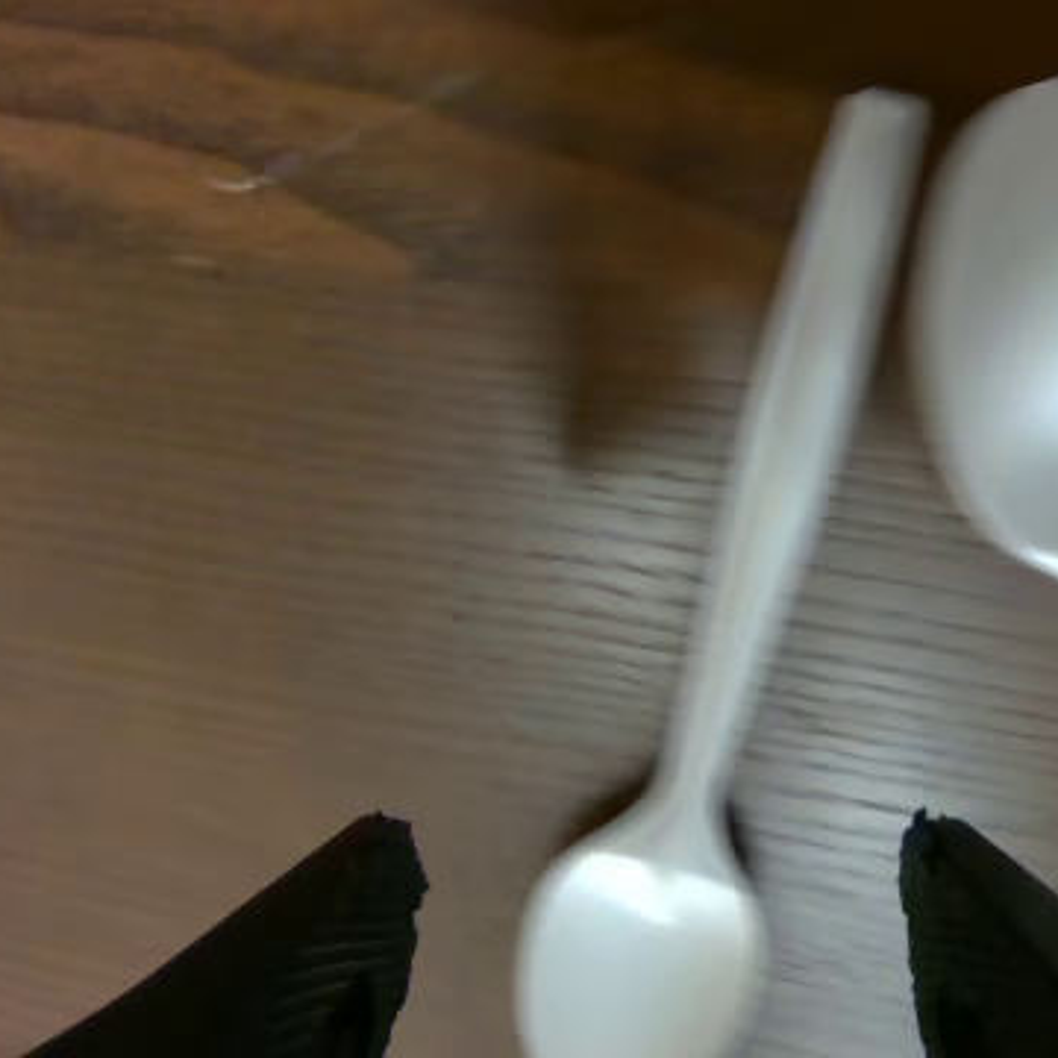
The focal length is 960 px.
The physical length of the white handle seen at (833, 292) comes to roughly 0.10 metres.
